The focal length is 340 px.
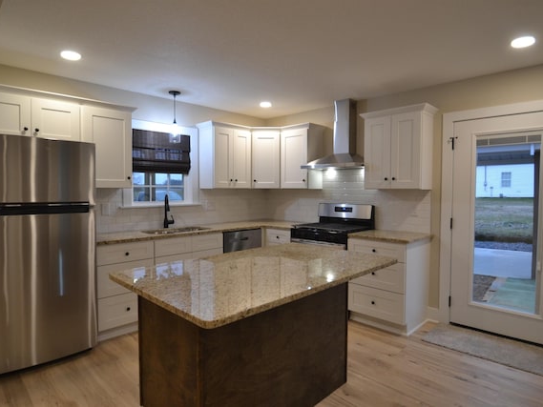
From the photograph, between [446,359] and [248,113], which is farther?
[248,113]

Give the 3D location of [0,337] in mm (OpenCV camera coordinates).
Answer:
(-1982, 986, 2583)

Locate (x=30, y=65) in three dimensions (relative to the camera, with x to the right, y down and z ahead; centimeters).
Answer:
(-214, -123, 313)

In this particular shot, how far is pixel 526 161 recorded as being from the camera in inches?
119

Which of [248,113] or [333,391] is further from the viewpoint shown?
[248,113]

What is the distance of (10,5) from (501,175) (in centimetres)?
398

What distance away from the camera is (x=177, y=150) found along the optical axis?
4322 mm

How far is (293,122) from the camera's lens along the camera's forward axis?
489cm

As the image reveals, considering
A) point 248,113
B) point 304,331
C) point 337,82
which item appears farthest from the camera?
point 248,113

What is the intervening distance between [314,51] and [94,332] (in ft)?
9.86

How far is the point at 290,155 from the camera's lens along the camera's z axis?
4544 millimetres

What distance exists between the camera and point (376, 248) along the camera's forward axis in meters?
3.37

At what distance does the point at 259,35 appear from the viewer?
246cm

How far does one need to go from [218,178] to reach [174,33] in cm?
210

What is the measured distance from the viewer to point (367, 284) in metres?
3.48

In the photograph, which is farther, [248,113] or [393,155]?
[248,113]

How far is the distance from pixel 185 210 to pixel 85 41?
223cm

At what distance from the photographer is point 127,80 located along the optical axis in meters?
3.49

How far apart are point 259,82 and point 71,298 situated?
2.61m

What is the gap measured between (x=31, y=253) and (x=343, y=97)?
134 inches

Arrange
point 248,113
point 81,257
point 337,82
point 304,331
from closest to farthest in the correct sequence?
point 304,331, point 81,257, point 337,82, point 248,113

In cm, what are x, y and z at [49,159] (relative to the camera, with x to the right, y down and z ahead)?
(-172, -34, 272)

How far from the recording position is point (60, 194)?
9.14 ft
